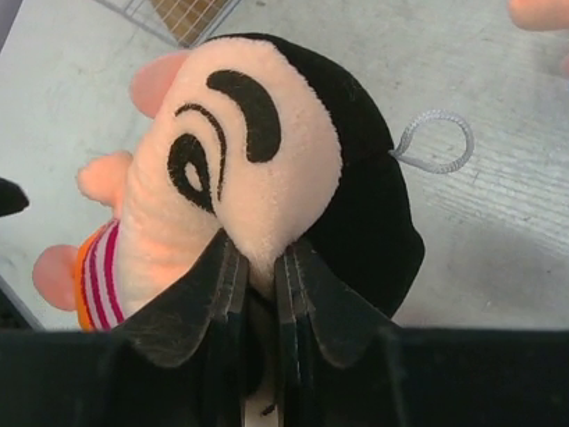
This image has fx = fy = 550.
Is point 221,241 nearer to the camera than point 185,313, or the other way round?
1: point 185,313 2: point 221,241
Answer: 1
Is point 324,118 nearer to the camera than point 39,342, or the other way round?
1: point 324,118 2: point 39,342
Answer: 2
Is point 295,60 nearer to the camera than point 298,22, or the other way round?
1: point 295,60 2: point 298,22
Answer: 1
Report the depth value at point 230,139.
1: 8.8 cm 2: 5.9 cm 3: 13.3 cm
Answer: 3
What is the true 3D distance from point 185,313 to point 39,342?
1: 3.3 cm 2: 1.9 cm 3: 5.4 cm
Answer: 3
Judging from the image, how far is point 221,241 from point 230,139?
1: 1.2 cm 2: 0.6 cm 3: 5.0 cm 4: 2.5 cm
Answer: 4
